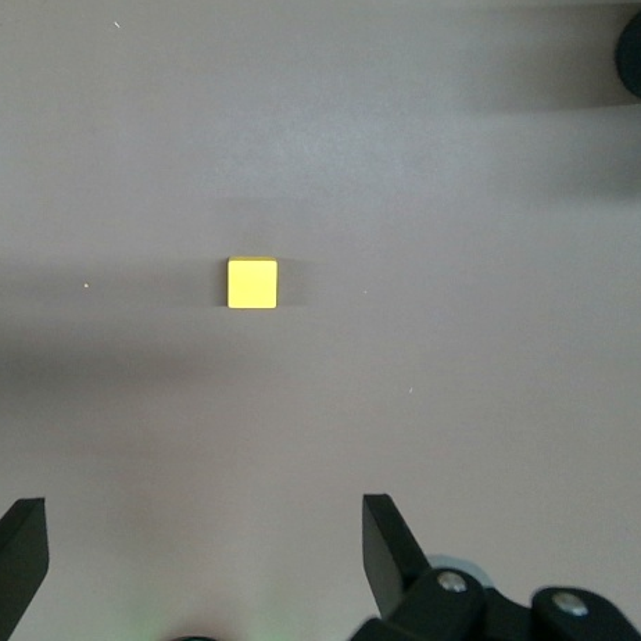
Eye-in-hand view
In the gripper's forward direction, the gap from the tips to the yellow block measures 39.3 cm.
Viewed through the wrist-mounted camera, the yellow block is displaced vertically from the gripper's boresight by 4.3 cm up.
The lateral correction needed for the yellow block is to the right.
